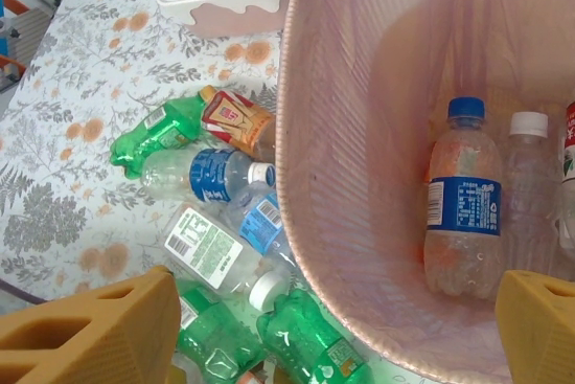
Gripper direction (vertical, image) to get away from the green Sprite bottle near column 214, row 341: up.
From the green Sprite bottle, the jaws are off to the right as seen in the photo.
